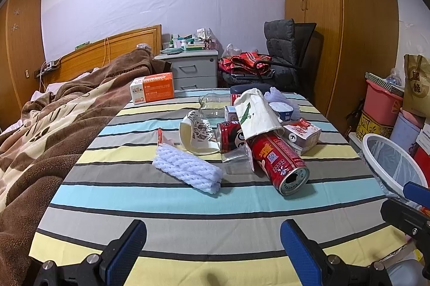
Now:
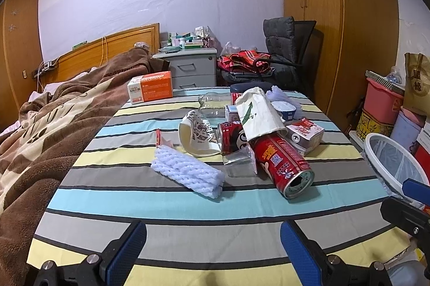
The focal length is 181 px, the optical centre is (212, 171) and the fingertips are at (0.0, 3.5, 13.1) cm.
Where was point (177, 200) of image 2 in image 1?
[177, 196]
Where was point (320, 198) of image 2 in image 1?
[315, 195]
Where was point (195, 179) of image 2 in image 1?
[195, 176]
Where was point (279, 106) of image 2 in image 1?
[277, 106]
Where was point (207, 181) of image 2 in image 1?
[206, 177]
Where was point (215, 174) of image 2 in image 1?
[213, 171]
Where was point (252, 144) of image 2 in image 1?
[249, 142]
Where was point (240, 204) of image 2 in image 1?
[237, 199]
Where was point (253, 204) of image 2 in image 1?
[251, 200]
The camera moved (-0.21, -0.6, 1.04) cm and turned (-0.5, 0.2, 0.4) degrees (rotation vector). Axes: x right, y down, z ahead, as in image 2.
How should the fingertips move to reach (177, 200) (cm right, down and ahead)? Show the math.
Match in image 1: (177, 196)
Lens distortion: small
Corrected for the turn = (177, 196) rotated by (0.5, -0.2, -0.4) degrees = (177, 195)
Shift in y = 195 - 200 = -5 px, too small to triangulate
Estimated depth ~ 22.0 cm
Right of the camera ~ -4.4 cm
Down from the camera ~ 3.6 cm
Offset = (right, down, depth) - fingertips = (-4.4, 3.6, 22.0) - (0.0, 3.5, 13.1) = (-4.4, 0.1, 8.9) cm
Is that point where the fingertips would close? no
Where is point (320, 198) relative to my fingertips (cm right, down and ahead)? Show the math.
Match in image 1: (315, 195)
Lens distortion: too large to triangulate
Estimated depth ~ 21.5 cm
Right of the camera ~ 14.7 cm
Down from the camera ~ 3.6 cm
Offset = (right, down, depth) - fingertips = (14.7, 3.6, 21.5) - (0.0, 3.5, 13.1) = (14.7, 0.1, 8.4) cm
Is that point where the fingertips would close? no
